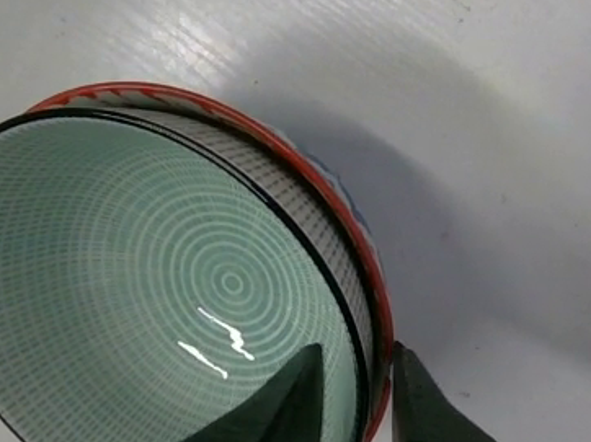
<question>how far away is pixel x=299, y=287 from the camera in this shot
Give it in mm.</question>
<answer>183</answer>
<question>how far away is pixel x=314, y=97 from the camera in this shot
Give it in mm.</question>
<answer>189</answer>
<question>how far away is pixel x=284, y=105 from the camera in this shot
Give it in mm.</question>
<answer>193</answer>
<question>how far away is pixel x=361, y=90 from the camera in this shot
Give it in mm.</question>
<answer>183</answer>
<question>how far away is pixel x=162, y=284 from the camera in this shot
Give it in mm.</question>
<answer>195</answer>
<question>how far away is pixel x=453, y=7 from the camera in this shot
Give it in mm.</question>
<answer>168</answer>
